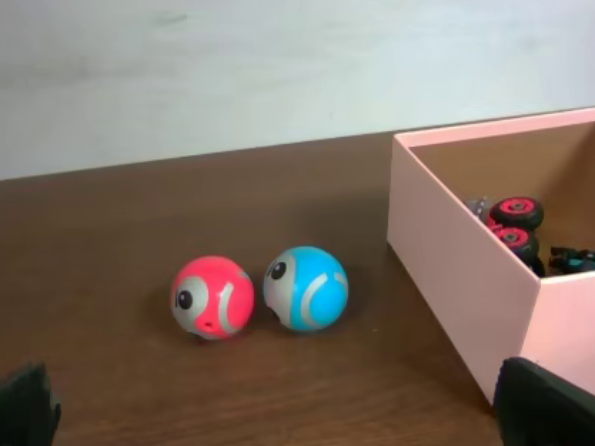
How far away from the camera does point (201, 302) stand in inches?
11.72

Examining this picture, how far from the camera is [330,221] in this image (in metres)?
0.459

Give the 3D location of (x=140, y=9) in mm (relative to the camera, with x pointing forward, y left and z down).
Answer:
(516, 178, -243)

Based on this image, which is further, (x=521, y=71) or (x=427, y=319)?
(x=521, y=71)

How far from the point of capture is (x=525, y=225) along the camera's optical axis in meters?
0.325

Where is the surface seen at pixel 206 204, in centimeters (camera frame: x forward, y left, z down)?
(50.1, 10.0, -2.0)

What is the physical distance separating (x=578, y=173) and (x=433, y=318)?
0.650ft

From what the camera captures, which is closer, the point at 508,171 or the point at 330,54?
the point at 508,171

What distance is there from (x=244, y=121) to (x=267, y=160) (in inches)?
2.49

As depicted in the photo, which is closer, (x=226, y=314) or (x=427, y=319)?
(x=226, y=314)

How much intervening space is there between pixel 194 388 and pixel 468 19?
21.19 inches

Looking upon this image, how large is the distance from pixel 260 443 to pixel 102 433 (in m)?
0.096

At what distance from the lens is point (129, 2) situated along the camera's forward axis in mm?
510

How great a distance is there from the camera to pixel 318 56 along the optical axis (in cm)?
57.6

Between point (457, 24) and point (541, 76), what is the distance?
15.1cm

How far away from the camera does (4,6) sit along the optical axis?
491 mm

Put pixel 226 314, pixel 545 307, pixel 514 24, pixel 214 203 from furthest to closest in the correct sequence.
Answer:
pixel 514 24 → pixel 214 203 → pixel 226 314 → pixel 545 307

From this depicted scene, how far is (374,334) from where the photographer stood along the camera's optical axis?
33.1cm

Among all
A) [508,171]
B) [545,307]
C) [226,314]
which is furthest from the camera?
[508,171]

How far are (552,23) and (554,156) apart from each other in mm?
304

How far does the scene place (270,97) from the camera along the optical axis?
593 mm

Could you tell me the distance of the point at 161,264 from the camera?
414mm

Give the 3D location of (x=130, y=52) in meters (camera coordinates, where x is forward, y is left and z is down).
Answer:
(0.537, 0.197, -0.202)
